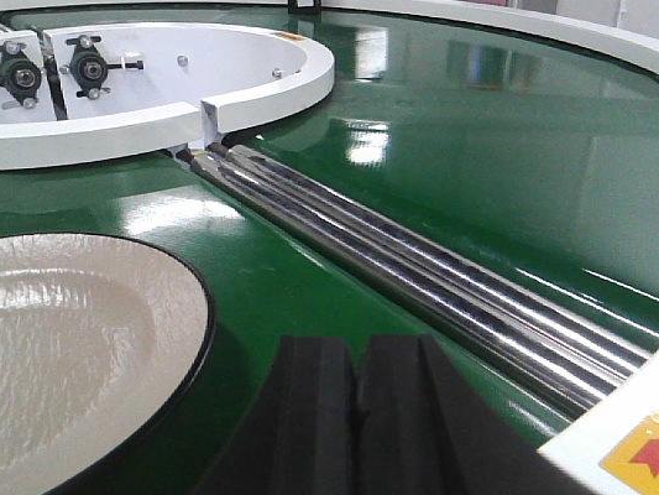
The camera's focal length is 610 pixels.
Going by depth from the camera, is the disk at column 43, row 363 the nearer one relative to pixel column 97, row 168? yes
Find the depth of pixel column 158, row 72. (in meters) 1.084 m from the camera.
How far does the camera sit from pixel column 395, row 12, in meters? Maybe 1.413 m.
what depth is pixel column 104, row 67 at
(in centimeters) Somewhere near 105.0 cm.
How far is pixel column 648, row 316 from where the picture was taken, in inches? Somewhere near 15.2 in.
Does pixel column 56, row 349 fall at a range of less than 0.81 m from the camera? yes
